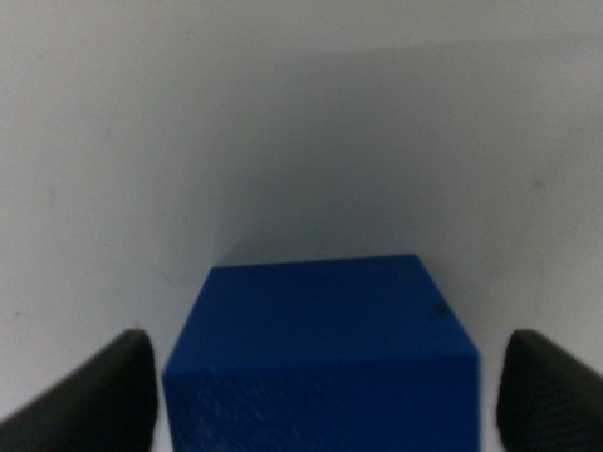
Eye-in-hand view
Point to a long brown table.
not in this picture
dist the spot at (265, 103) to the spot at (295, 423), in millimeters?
~76 mm
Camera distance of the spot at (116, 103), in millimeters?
~139 mm
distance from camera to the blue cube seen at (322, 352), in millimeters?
~104 mm
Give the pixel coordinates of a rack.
rack not found
